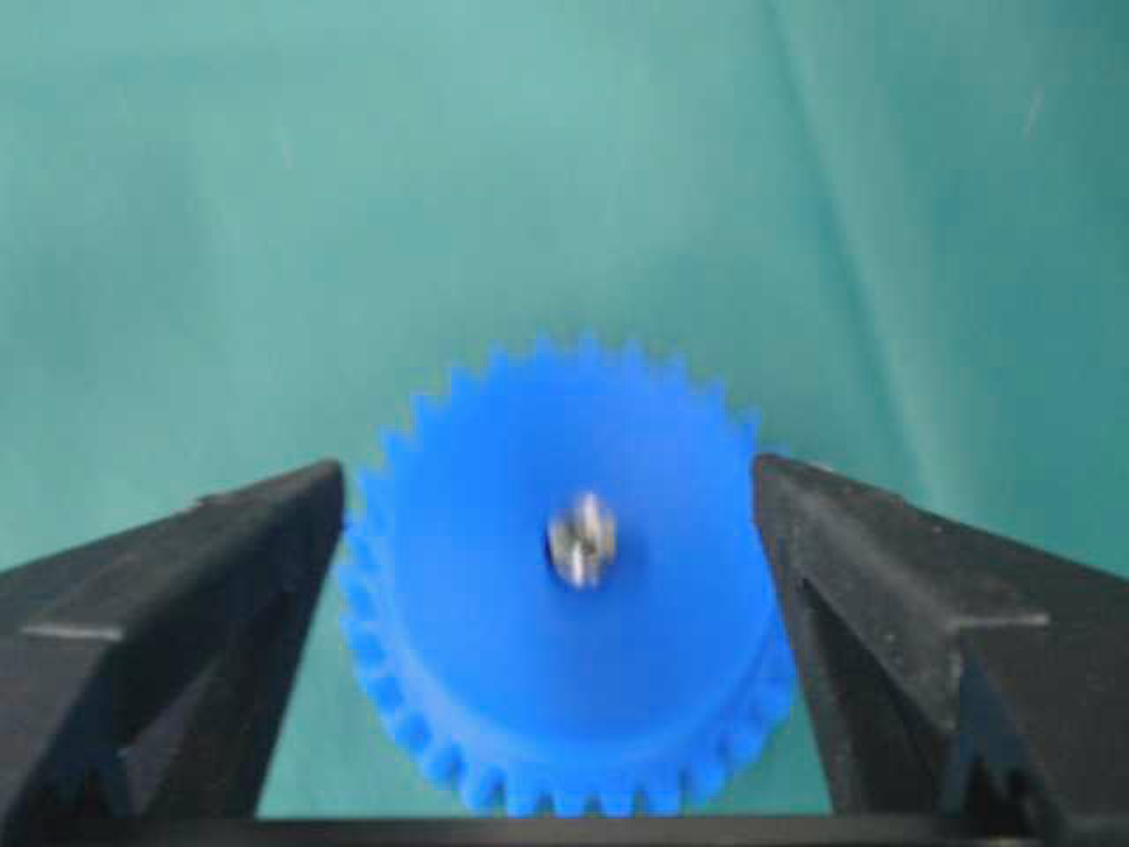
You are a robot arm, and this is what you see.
Question: What width must the gripper clear to close on the shaft at (x=583, y=539)?
Answer: Around 1.2 cm, I'd say.

